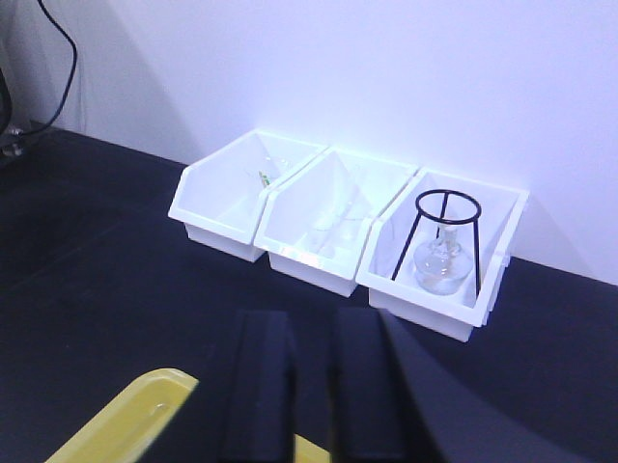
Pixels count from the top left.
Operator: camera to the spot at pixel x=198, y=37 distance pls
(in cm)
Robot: ~83.7 cm.
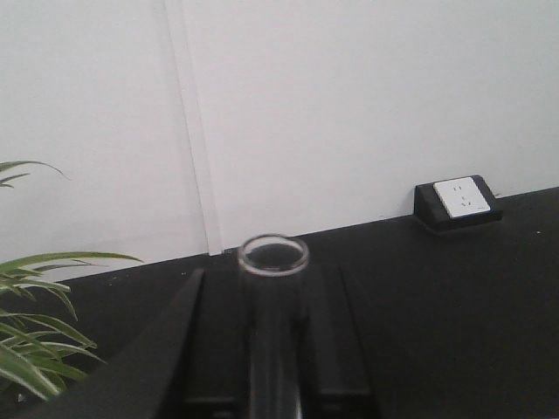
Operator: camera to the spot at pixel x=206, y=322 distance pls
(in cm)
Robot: ~9.4 cm.
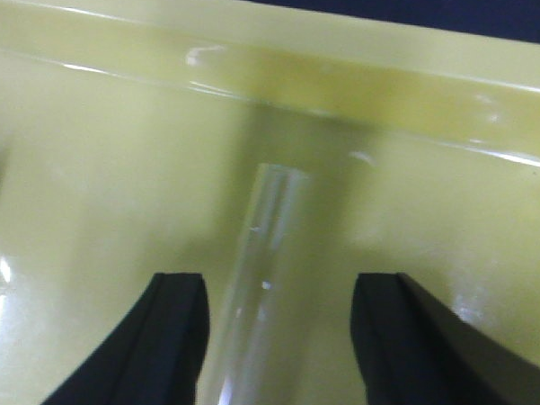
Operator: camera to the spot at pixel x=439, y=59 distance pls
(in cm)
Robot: ~12.3 cm.
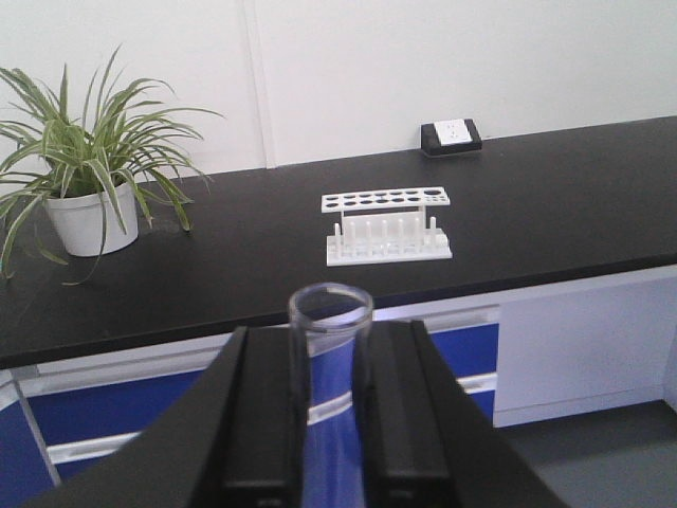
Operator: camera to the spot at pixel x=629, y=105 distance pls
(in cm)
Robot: ~151.9 cm.
